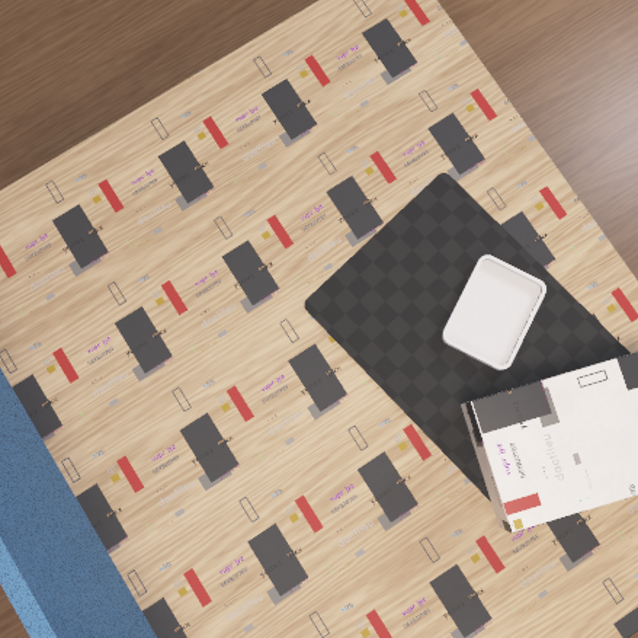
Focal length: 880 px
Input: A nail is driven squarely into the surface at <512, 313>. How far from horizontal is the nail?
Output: 90 degrees
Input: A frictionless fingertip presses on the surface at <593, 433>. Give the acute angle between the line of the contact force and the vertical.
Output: 0 degrees
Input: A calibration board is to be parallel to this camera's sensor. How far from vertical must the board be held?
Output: 82 degrees
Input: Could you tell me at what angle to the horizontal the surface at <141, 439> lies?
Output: 0 degrees
